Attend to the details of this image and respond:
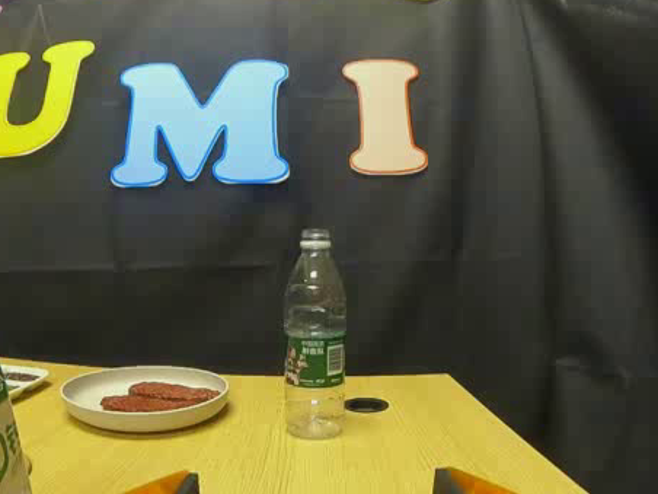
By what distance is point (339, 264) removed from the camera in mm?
814

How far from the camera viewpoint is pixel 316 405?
14.99 inches

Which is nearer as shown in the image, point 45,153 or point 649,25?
point 649,25

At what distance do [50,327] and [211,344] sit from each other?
1.091ft

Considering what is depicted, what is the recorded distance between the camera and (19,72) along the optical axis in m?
0.85

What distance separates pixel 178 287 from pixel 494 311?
0.55 metres

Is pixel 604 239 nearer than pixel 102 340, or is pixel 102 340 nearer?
pixel 604 239

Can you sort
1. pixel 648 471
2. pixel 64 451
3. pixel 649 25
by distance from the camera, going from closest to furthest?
pixel 64 451
pixel 648 471
pixel 649 25

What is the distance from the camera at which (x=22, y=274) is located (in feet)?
2.64

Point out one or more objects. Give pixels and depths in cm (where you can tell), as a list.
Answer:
- plate [144,398]: 47.2 cm
- clear water bottle [315,334]

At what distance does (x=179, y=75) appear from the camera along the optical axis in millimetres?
842

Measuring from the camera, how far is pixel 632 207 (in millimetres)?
678

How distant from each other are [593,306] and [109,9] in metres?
1.18

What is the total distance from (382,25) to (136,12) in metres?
0.52

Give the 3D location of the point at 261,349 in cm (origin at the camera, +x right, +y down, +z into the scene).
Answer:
(-11.8, 20.1, 80.4)

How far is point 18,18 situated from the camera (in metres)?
0.86

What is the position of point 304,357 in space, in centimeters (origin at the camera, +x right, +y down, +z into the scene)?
(-1.9, 10.2, 37.5)

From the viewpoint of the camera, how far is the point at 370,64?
2.770ft
